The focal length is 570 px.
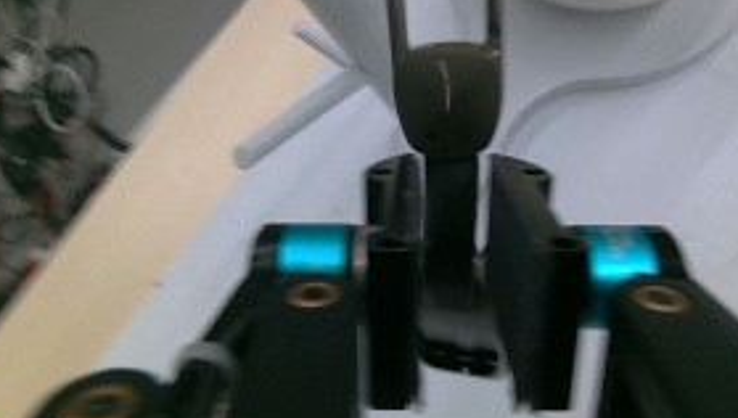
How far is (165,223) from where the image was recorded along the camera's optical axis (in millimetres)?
363

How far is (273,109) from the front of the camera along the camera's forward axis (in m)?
0.357

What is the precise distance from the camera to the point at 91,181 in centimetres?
116.5

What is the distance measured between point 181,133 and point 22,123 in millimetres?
1071

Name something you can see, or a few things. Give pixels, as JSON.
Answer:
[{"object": "dark spoon", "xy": [445, 99]}]

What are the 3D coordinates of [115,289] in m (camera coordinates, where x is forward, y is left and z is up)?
(0.362, 0.156, -0.049)

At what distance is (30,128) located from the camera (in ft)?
4.037

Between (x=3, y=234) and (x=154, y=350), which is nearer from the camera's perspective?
(x=154, y=350)

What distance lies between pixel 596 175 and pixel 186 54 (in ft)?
3.437

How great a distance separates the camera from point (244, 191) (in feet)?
1.109

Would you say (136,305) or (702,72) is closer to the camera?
(702,72)

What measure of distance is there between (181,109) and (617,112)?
0.882 ft

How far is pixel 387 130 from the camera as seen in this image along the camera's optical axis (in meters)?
0.320

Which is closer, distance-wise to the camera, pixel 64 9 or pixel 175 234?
pixel 175 234

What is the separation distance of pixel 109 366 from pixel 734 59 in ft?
1.242

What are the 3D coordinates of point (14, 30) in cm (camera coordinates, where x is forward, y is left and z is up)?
(129.7, 79.9, 40.5)

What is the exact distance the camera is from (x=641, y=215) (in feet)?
0.912

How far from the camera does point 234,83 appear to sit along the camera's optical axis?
371 millimetres
